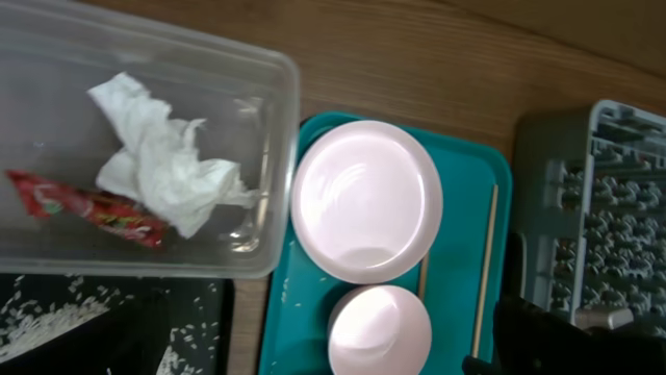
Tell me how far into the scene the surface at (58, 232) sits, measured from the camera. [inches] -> 12.1 in
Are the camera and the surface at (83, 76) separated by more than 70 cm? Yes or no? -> no
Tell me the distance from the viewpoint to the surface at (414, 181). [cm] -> 41.7 cm
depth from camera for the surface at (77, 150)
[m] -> 0.317 m
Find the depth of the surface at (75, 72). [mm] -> 317 mm
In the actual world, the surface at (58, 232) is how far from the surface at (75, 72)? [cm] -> 15.1 cm
